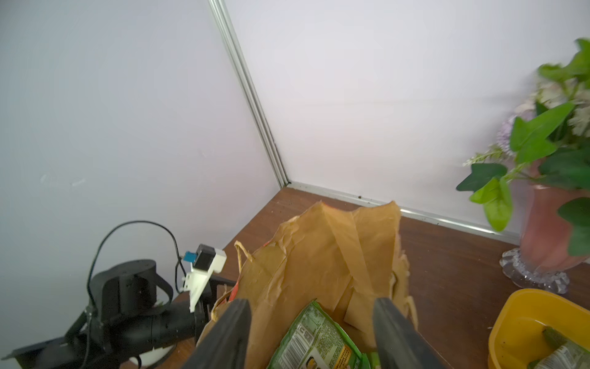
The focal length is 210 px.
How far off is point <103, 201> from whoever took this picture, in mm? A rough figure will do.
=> About 491 millimeters.
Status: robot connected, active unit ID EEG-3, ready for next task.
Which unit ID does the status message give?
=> EEG-3
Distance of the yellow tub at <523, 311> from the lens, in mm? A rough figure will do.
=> That's 337 millimeters.
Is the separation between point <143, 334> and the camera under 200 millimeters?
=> No.
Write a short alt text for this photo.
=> A robot arm and an open brown paper bag with green packets inside, on a wooden surface near a vase of flowers.
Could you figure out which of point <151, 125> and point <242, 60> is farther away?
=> That would be point <242, 60>.
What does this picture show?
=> It shows a gripper above an open brown paper bag holding green packaging, with a black robot arm on the left, and a pink vase of leaves and flowers and a yellow container on the right.
